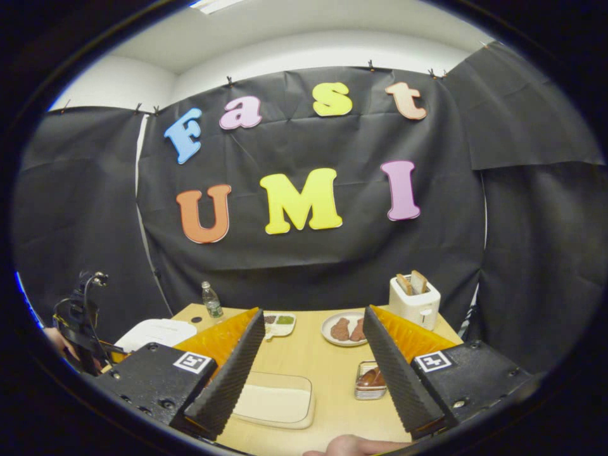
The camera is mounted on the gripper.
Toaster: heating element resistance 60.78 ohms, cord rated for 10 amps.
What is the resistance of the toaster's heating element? 60.78 ohms
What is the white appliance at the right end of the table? A toaster
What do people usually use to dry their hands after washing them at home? A towel
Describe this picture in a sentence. A fisheye view shows two black and orange gripper jaws over a light wooden table with food, dishes and a white toaster, in front of a black curtain decorated with colourful letters.
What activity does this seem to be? Preparing or serving food
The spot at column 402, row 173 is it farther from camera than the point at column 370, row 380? yes
